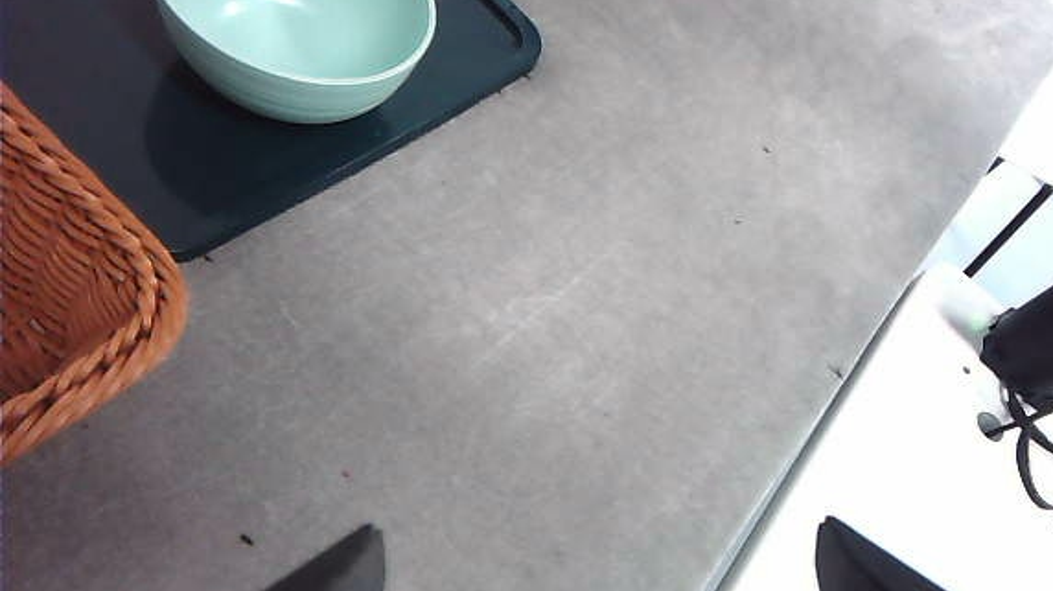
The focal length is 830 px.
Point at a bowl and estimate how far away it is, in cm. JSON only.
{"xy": [291, 2], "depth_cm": 42.7}
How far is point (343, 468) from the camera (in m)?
0.338
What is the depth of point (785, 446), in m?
0.439
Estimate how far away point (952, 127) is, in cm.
66.3
